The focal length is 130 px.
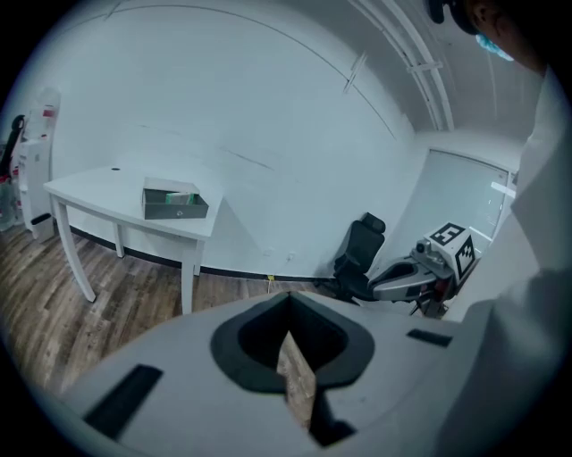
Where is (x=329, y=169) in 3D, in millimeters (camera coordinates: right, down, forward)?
(366, -511, 1092)

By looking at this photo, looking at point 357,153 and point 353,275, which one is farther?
point 353,275

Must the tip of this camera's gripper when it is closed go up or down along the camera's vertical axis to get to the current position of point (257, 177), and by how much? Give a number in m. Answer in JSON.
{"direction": "up", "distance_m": 0.421}

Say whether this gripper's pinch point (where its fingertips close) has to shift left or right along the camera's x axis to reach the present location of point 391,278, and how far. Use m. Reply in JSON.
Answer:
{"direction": "right", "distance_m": 0.164}

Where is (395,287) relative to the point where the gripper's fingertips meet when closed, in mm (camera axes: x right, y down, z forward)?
(151, 36, 48)

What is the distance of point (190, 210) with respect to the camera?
429 mm

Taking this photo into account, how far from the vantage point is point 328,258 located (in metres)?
1.606

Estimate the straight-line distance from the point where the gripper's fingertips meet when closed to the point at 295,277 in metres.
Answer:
1.532

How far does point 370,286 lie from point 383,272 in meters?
0.038

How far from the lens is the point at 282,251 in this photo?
4.288ft

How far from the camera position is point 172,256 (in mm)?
928

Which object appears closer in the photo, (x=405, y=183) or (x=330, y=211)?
(x=330, y=211)

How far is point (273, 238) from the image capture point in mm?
1205

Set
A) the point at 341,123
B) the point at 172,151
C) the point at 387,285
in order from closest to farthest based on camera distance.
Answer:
the point at 387,285, the point at 172,151, the point at 341,123

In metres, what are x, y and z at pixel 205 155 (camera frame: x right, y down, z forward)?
(-0.537, -0.472, 0.742)

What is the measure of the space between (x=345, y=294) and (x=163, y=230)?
5.792ft

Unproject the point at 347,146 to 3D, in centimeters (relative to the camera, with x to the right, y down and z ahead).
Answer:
(53.7, -72.6, 104.5)

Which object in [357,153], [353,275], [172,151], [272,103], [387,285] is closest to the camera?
[387,285]

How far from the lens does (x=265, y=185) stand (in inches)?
38.52

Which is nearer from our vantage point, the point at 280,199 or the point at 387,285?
the point at 387,285

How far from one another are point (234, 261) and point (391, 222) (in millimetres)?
2044

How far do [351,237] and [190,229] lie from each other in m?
1.523

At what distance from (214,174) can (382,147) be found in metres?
1.654

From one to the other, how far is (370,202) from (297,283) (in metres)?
1.316

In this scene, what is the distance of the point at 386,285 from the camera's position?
17.2cm

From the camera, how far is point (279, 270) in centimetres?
140.6

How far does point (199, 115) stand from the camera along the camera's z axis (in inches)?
24.11
